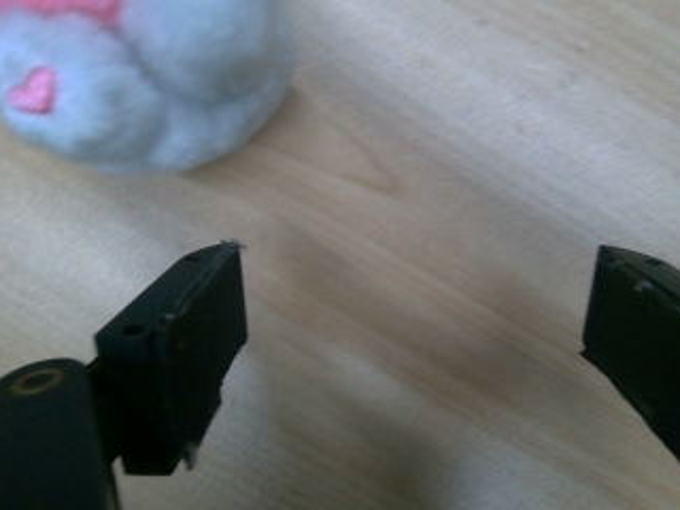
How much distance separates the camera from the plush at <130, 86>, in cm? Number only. 7.6
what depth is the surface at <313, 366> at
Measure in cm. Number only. 11.8
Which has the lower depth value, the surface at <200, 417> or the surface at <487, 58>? surface at <200, 417>
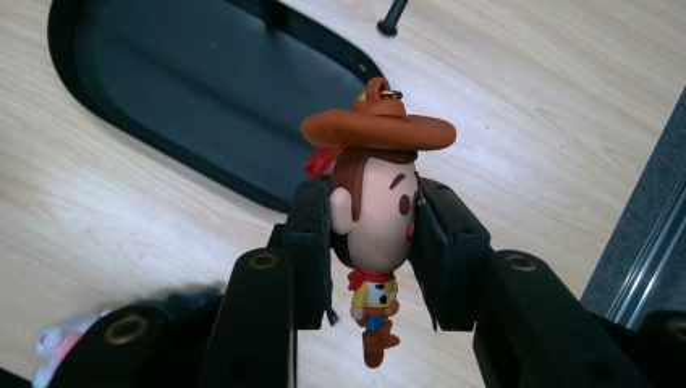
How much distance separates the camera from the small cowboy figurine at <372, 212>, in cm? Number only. 9.0
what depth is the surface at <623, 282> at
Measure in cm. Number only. 106.4
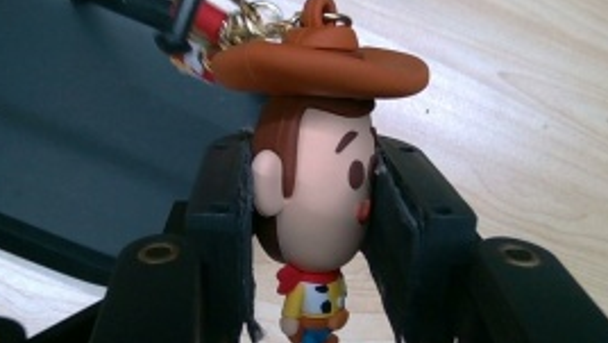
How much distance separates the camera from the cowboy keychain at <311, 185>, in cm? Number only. 9.1
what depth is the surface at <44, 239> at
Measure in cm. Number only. 27.2
